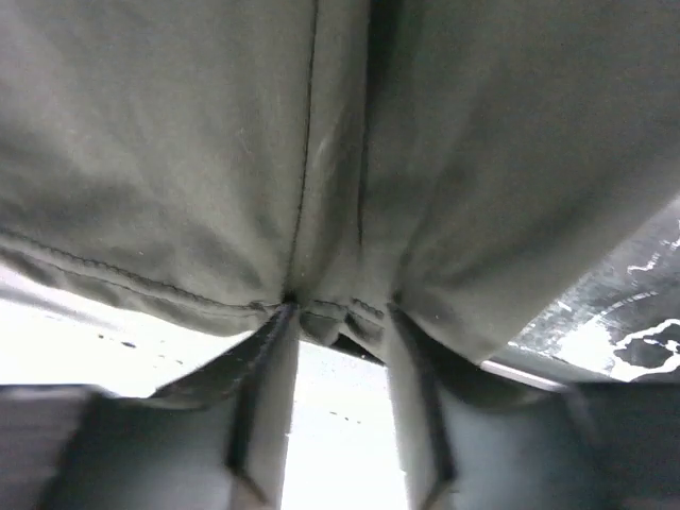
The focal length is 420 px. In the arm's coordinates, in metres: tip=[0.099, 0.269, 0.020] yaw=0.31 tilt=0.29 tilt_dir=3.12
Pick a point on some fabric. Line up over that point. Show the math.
Fabric: pixel (216, 162)
Where the gripper would land: (339, 313)
Error right in the image: about -0.034 m
Error up in the image: about 0.056 m
Image right, in the arm's axes = (cos(yaw), sin(yaw)) = (cos(0.31), sin(0.31)) = (0.952, 0.305)
Image up, in the arm's axes = (-sin(yaw), cos(yaw)) = (-0.305, 0.952)
Move = error right * image right + error up * image up = -0.034 * (0.952, 0.305) + 0.056 * (-0.305, 0.952) = (-0.049, 0.043) m
Target = tip + move = (0.099, 0.269) + (-0.049, 0.043) = (0.050, 0.312) m
Length of the move = sqrt((-0.049)^2 + 0.043^2) = 0.065 m
Lined up already (within 0.02 m)? 0.065 >= 0.02, so no
